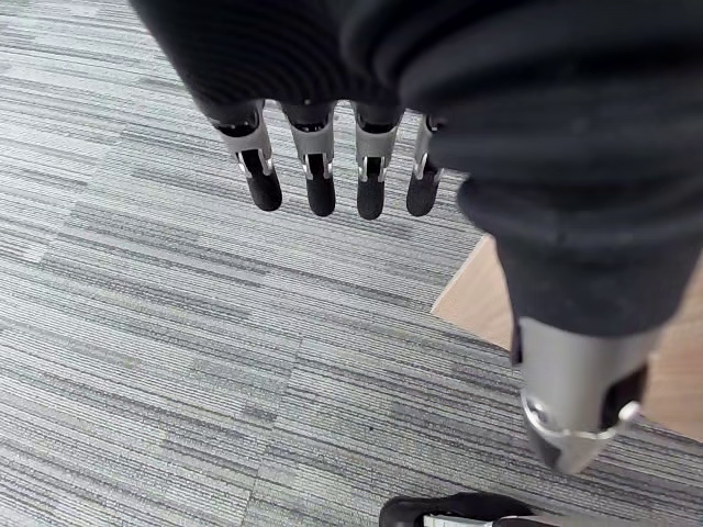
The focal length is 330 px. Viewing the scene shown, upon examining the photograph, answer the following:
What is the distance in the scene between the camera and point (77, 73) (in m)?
0.741

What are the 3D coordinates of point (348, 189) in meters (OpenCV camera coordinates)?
(-0.026, -0.154, 0.617)

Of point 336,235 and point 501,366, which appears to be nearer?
point 501,366

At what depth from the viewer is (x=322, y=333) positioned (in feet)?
1.696

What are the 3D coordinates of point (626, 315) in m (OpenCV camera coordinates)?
(0.041, 0.007, 0.053)

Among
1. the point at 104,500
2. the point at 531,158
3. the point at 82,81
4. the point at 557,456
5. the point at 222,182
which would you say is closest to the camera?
the point at 531,158

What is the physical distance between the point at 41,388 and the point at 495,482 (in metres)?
0.658

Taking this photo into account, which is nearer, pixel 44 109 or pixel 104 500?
pixel 104 500

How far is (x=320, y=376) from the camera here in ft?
1.621

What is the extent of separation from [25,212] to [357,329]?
64.0 cm

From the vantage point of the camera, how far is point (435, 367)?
1.630ft

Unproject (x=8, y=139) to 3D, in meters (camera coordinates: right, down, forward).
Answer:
(-0.724, -0.270, 0.670)

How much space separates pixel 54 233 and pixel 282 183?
1.331 feet

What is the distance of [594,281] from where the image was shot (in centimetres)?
5.1

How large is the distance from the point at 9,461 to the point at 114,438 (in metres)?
0.149

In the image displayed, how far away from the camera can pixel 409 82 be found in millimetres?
51

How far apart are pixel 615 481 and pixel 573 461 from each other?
48.9 centimetres

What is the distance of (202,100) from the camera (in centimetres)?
7.8

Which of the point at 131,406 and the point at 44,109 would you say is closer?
the point at 131,406

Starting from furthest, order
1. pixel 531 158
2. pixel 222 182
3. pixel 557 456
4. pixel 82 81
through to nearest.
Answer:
pixel 82 81
pixel 222 182
pixel 557 456
pixel 531 158

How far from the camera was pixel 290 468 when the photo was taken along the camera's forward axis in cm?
45.0

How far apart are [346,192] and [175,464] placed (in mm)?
493

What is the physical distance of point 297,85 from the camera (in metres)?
0.069
